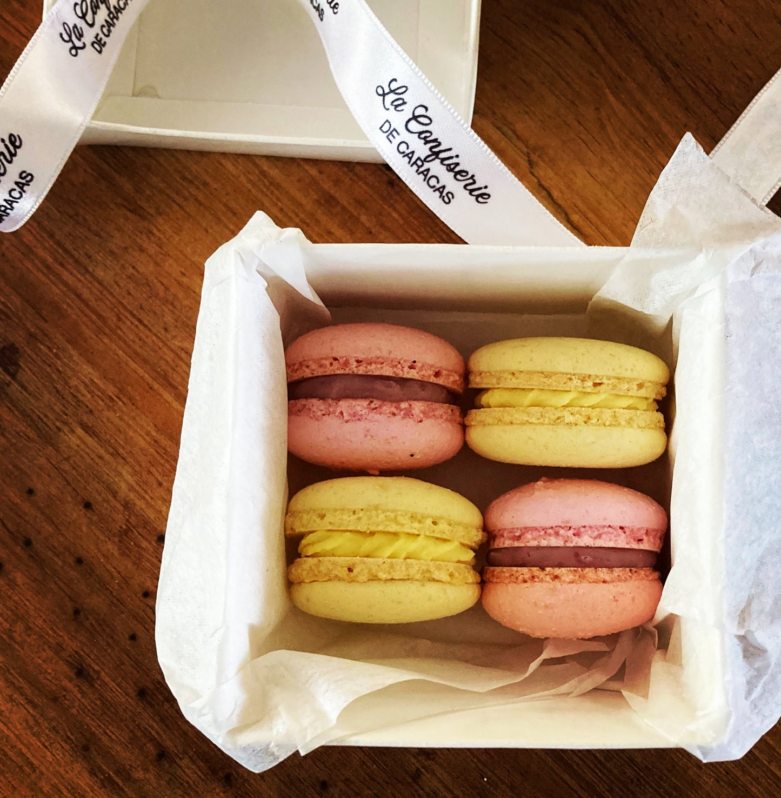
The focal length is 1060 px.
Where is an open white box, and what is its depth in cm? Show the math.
Location: (257, 485)
Endpoints: (205, 278), (623, 744)
Apparent size = sqrt((623 - 205)**2 + (744 - 278)**2) = 626 px
Real size ~ 14.1 cm
Depth = focal length * real size / apparent size = 1060 * 14.1 / 626 = 23.9 cm
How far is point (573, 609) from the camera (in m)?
0.245
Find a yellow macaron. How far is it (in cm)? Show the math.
Location: (566, 403)
Endpoints: (477, 398), (657, 407)
Apparent size = sqrt((657 - 477)**2 + (407 - 398)**2) = 180 px
Real size ~ 4.3 cm
Depth = focal length * real size / apparent size = 1060 * 4.3 / 180 = 25.3 cm
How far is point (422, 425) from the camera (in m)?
0.252
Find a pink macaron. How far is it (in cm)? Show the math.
Location: (572, 558)
Endpoints: (482, 571), (660, 547)
Apparent size = sqrt((660 - 482)**2 + (571 - 547)**2) = 180 px
Real size ~ 4.2 cm
Depth = focal length * real size / apparent size = 1060 * 4.2 / 180 = 24.7 cm
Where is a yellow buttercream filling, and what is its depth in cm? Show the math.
Location: (559, 399)
Endpoints: (478, 396), (655, 402)
Apparent size = sqrt((655 - 478)**2 + (402 - 396)**2) = 177 px
Real size ~ 4.2 cm
Depth = focal length * real size / apparent size = 1060 * 4.2 / 177 = 25.2 cm
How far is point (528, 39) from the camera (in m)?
0.282
